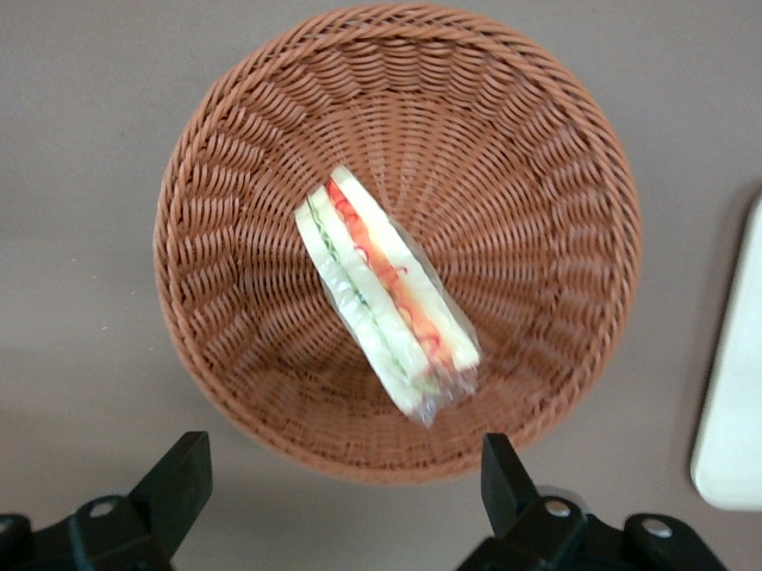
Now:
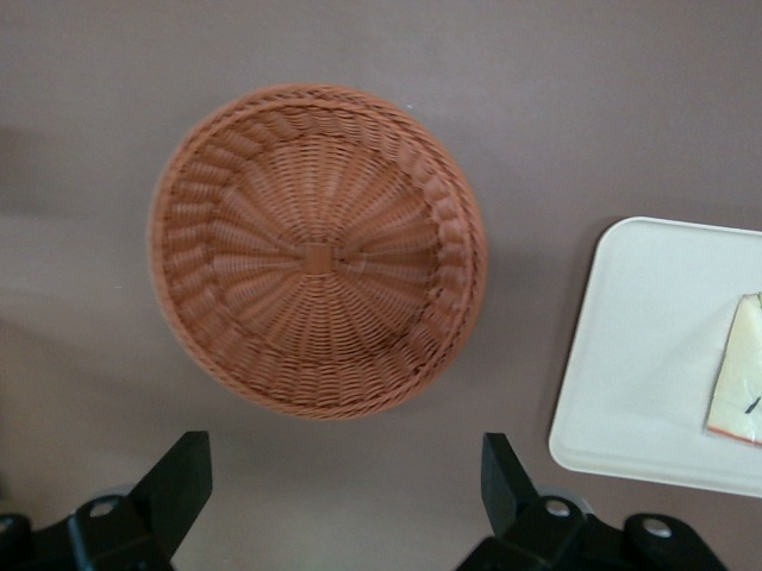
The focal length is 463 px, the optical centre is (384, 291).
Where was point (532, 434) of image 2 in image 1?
[671, 467]
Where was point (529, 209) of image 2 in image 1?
[661, 176]
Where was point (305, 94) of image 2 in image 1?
[383, 21]
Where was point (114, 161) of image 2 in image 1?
[91, 150]
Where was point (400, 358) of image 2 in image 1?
[510, 390]
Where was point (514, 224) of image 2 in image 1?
[643, 196]
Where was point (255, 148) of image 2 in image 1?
[298, 114]
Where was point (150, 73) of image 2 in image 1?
[138, 21]
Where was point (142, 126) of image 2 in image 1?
[129, 99]
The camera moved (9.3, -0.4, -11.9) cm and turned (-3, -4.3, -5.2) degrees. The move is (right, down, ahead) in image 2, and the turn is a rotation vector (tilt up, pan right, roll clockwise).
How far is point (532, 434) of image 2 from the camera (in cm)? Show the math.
Same point in image 1: (671, 467)
Lens distortion: small
Corrected for the turn = (671, 467) rotated by (3, 4.3, 5.2) degrees = (698, 475)
Shift in x = 698 − 532 = 166 px
Pixels from centre = 698 − 384 = 314 px
Depth = (focal length × move right − pixels from centre × move ahead) / shift = (463 × 9.3 − 314 × (-11.9)) / 166 = (4305.9 − (-3736.6)) / 166 = 8042.5 / 166 = 48.4 cm
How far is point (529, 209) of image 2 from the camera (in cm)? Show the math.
Same point in image 1: (661, 176)
Lens distortion: small
Corrected for the turn = (661, 176) rotated by (3, 4.3, 5.2) degrees = (726, 172)
Shift in x = 726 − 529 = 197 px
Pixels from centre = 726 − 384 = 342 px
Depth = (focal length × move right − pixels from centre × move ahead) / shift = (463 × 9.3 − 342 × (-11.9)) / 197 = (4305.9 − (-4069.8)) / 197 = 8375.7 / 197 = 42.5 cm
